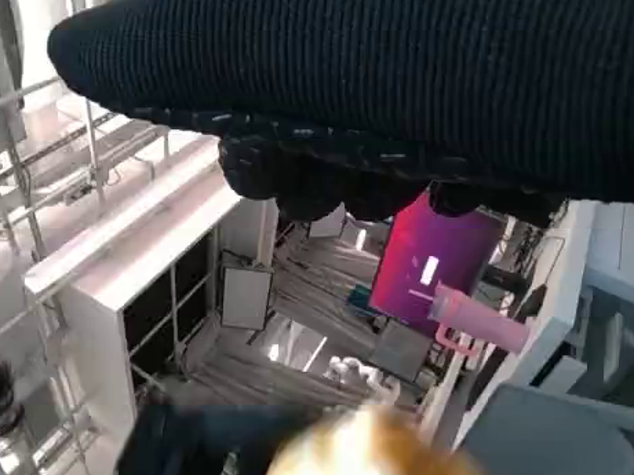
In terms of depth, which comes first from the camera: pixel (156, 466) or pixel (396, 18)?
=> pixel (396, 18)
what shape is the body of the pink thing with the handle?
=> roughly a cylinder
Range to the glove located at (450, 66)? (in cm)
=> 6.5 centimetres
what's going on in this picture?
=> a dark ribbed glove-like shape fills the top of a tilted view of a cluttered indoor workspace with white furniture and a glowing screen.
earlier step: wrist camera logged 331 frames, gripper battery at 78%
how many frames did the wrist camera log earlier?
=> it logged 331 frames.
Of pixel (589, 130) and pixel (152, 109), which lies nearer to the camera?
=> pixel (589, 130)
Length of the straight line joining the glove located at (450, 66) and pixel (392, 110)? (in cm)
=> 0.8 centimetres
